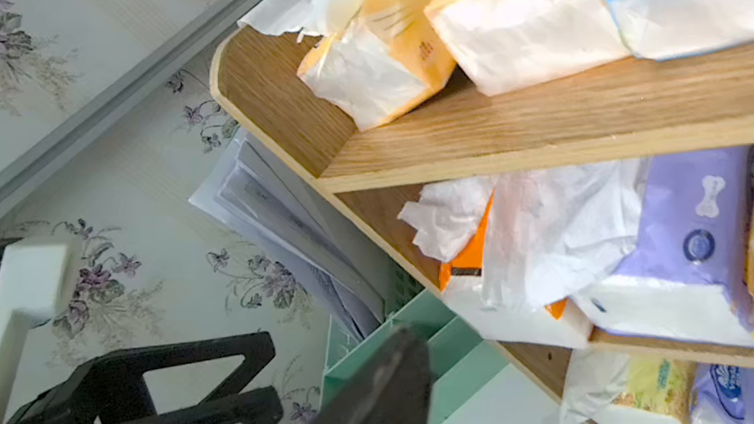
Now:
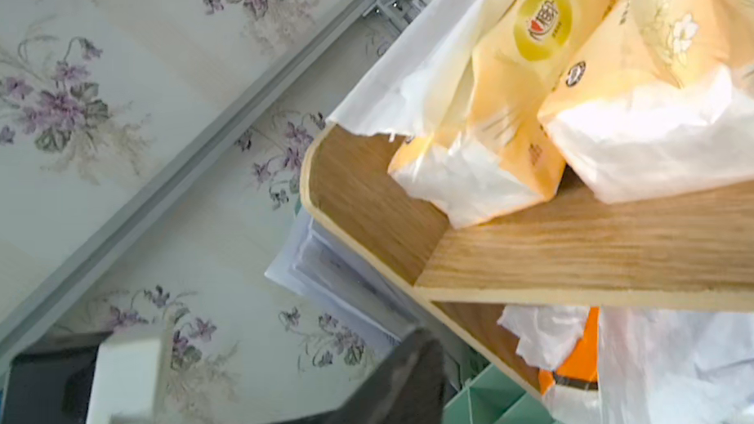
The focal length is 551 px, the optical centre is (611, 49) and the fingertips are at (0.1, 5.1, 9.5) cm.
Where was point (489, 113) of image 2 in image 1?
[381, 8]
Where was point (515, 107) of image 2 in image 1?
[407, 6]
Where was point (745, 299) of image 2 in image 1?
[577, 149]
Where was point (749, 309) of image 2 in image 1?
[585, 166]
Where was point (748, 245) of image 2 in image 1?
[587, 110]
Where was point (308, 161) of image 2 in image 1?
[218, 56]
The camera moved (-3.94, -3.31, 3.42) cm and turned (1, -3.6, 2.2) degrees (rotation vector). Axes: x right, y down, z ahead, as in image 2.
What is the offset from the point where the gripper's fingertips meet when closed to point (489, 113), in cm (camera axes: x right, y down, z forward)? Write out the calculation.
Same point in image 1: (381, 8)
Lens distortion: small, but non-square pixels can throw off triangulation
Depth ≈ 23.0 cm
Right of the camera ≈ -5.1 cm
Down from the camera ≈ 2.5 cm
Offset = (right, down, depth) - fingertips = (-5.1, 2.5, 23.0) - (0.1, 5.1, 9.5) = (-5.2, -2.6, 13.5) cm
Is that point where the fingertips would close? no
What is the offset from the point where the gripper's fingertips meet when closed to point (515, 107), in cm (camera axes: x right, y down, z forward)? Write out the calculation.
Same point in image 1: (407, 6)
Lens distortion: small, but non-square pixels can throw off triangulation
Depth ≈ 23.6 cm
Right of the camera ≈ -4.1 cm
Down from the camera ≈ 2.3 cm
Offset = (right, down, depth) - fingertips = (-4.1, 2.3, 23.6) - (0.1, 5.1, 9.5) = (-4.2, -2.8, 14.1) cm
Is that point where the fingertips would close? no
